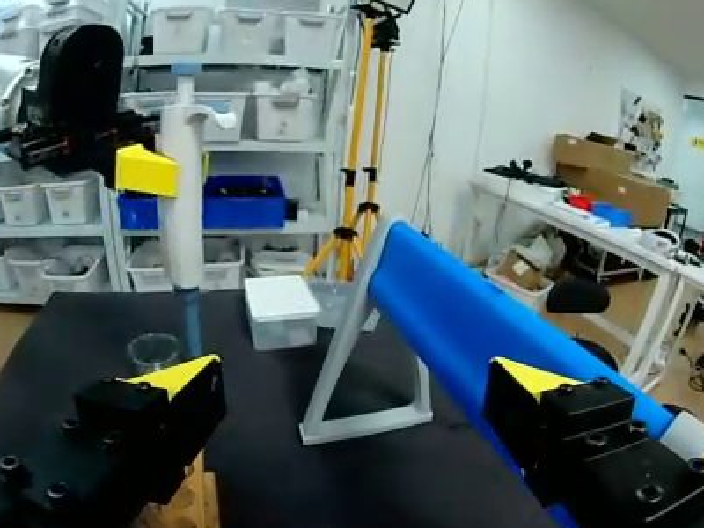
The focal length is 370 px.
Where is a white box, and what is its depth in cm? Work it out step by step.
Position in the image: (282, 305)
Endpoints: (248, 315), (318, 309)
Size in pixels = √((318 - 248)² + (315 - 309)²) = 70 px
Actual size ≈ 10.6 cm
Distance = focal length × actual size / size in pixels = 370 × 10.6 / 70 = 56.0 cm
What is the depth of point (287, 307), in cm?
55.4
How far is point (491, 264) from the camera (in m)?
2.707
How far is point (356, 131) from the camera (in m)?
1.705
